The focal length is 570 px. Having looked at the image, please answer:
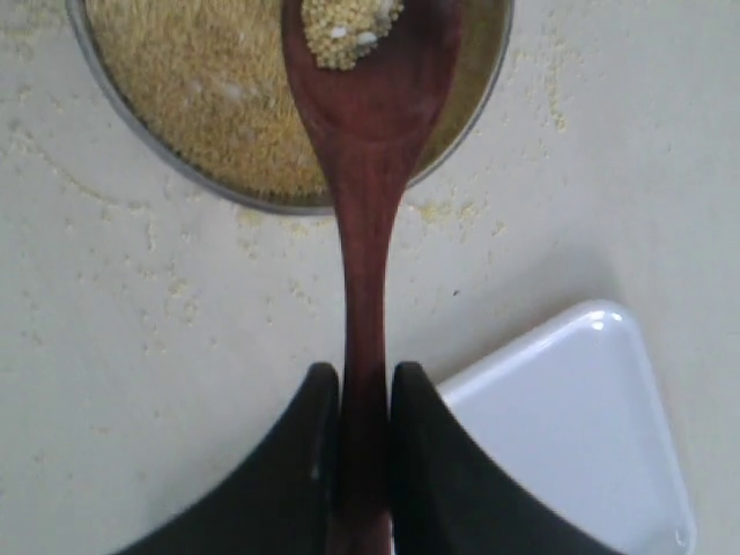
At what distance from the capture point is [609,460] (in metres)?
0.330

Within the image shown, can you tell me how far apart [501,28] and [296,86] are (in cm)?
11.3

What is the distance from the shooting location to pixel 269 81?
7.64 inches

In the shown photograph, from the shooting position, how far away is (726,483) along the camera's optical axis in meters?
0.368

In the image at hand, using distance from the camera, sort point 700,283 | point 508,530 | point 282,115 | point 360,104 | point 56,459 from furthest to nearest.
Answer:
1. point 700,283
2. point 56,459
3. point 282,115
4. point 360,104
5. point 508,530

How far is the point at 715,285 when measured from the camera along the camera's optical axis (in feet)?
1.102

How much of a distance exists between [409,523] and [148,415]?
0.189m

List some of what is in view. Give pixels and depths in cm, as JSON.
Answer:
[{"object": "wooden spoon", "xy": [369, 175], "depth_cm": 11.0}]

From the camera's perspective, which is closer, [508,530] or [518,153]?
[508,530]

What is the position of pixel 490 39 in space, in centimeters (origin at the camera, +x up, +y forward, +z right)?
(7.5, 19.9, 4.3)

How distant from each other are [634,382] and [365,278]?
273 mm

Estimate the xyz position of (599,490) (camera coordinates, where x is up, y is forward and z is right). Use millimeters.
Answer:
(-136, 332, 134)

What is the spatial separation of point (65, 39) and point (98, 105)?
2.5cm

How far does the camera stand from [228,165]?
7.50 inches

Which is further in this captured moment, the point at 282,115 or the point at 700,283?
the point at 700,283

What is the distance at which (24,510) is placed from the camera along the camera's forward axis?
0.235 metres

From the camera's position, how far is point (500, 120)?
0.272 meters

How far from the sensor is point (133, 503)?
24.9 cm
